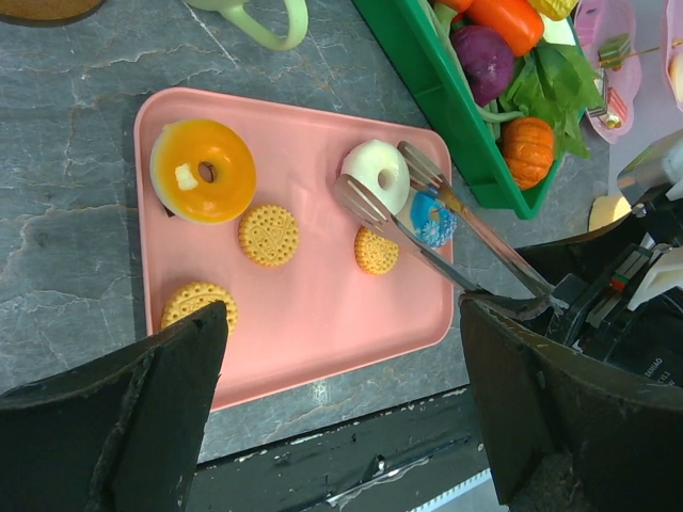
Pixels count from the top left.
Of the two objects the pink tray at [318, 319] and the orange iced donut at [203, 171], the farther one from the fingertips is the pink tray.
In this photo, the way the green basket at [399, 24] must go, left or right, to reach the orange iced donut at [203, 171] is left.
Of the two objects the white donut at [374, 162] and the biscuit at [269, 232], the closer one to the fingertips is the biscuit.
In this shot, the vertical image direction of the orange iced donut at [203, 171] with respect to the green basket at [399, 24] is down.
